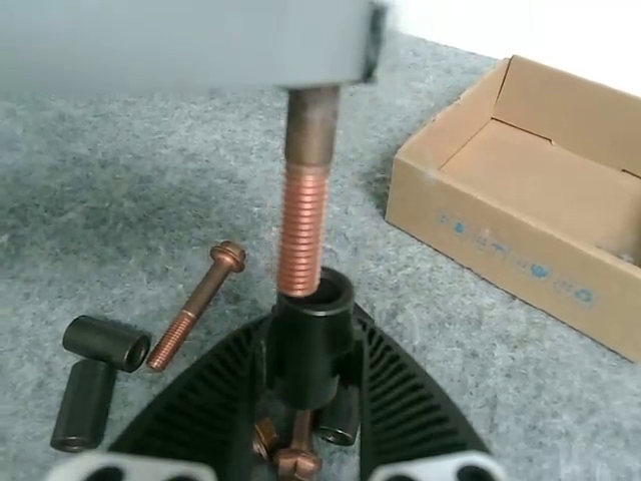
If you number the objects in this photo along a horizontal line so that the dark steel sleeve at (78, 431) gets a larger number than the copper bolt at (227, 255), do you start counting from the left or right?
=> Right
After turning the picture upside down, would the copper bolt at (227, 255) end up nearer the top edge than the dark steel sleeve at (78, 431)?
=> No
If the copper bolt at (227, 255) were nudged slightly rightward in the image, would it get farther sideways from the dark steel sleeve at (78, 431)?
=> Yes
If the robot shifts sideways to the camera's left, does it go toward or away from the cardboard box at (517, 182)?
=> Away from
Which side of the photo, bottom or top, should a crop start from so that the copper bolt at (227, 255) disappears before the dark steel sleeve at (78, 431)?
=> Top
